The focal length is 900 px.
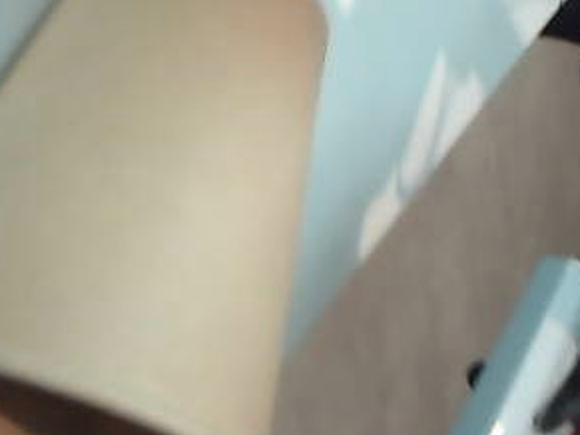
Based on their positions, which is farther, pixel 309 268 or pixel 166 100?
pixel 309 268

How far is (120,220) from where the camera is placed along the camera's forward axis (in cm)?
13.5

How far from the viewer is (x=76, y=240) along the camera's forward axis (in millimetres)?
131

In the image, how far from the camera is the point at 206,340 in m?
0.134

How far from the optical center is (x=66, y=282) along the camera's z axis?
12.6cm

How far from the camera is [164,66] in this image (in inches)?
6.15

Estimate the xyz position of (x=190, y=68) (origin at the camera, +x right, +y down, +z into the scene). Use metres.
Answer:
(-0.018, -0.026, 0.158)

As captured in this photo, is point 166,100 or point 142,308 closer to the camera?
point 142,308

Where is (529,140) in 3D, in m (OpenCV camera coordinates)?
(0.809, -0.262, 3.104)

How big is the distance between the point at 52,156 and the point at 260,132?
0.038 meters

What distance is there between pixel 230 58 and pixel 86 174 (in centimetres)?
4.0

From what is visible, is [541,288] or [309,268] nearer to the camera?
[309,268]

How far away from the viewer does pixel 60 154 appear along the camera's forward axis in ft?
0.462

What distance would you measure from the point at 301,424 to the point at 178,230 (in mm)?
1866

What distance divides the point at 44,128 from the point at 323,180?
16.1 centimetres

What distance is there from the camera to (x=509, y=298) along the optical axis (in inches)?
120.43

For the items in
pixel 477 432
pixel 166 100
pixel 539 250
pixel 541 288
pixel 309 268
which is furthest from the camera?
pixel 539 250

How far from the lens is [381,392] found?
2.278 metres

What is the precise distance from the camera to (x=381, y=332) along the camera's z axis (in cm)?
225.3

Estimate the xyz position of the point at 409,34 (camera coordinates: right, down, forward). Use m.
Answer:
(0.046, -0.070, 0.343)

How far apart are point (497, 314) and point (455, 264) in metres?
0.425

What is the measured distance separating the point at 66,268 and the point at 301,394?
72.85 inches

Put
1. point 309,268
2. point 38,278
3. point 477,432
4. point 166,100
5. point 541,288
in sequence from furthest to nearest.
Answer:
point 541,288
point 477,432
point 309,268
point 166,100
point 38,278
